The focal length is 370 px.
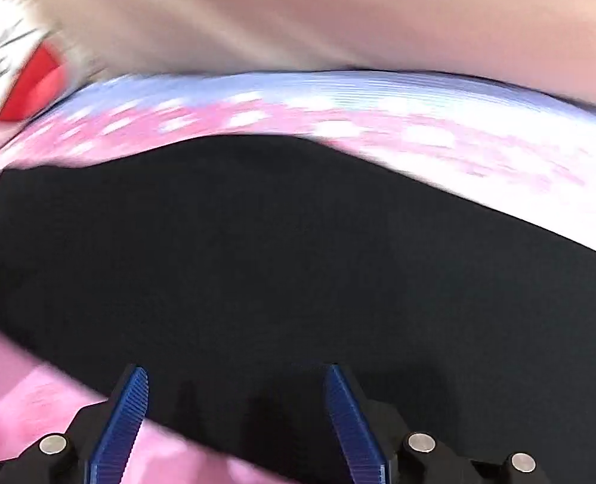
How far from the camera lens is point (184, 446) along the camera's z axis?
13.5 centimetres

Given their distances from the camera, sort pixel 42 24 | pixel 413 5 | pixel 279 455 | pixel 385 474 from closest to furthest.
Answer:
pixel 385 474 → pixel 279 455 → pixel 413 5 → pixel 42 24

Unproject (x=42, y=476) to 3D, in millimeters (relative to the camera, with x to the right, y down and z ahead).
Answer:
(-49, 46, 49)

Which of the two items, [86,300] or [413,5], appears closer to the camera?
[86,300]

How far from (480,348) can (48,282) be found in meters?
0.262

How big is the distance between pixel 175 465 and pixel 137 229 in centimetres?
15.7

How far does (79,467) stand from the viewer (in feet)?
0.188

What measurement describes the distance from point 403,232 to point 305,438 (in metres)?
0.134

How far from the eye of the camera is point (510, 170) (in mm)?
304

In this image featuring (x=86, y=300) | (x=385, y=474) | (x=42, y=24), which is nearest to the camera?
(x=385, y=474)

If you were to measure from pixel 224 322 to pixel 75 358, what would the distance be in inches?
3.39

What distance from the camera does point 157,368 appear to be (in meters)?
0.163

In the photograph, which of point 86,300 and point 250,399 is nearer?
point 250,399

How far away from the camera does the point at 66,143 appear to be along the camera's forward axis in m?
0.397

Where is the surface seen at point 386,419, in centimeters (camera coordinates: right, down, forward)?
(2.4, 4.3, 8.4)

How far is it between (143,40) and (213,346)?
1.755ft

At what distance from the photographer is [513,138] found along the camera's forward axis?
1.162 feet

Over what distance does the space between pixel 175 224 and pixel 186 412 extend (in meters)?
0.127

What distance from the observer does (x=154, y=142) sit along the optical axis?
363mm

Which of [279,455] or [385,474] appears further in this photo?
[279,455]

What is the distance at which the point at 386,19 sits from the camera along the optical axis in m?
0.364

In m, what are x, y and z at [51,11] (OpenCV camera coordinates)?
(-0.415, -0.442, 0.463)

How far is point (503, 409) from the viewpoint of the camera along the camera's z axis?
0.459ft
